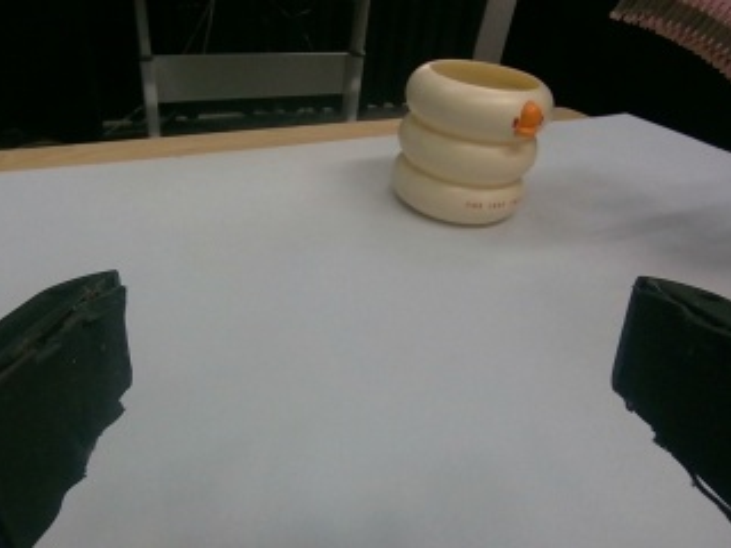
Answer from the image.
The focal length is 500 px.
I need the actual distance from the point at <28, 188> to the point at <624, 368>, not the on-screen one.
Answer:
Approximately 38.9 cm.
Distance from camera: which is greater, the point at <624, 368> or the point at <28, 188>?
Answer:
The point at <28, 188>.
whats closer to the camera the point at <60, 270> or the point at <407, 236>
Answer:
The point at <60, 270>.
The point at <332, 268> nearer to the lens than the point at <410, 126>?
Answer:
Yes.
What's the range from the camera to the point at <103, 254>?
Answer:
Approximately 28.9 cm.
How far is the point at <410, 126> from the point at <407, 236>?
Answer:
Approximately 8.0 cm.
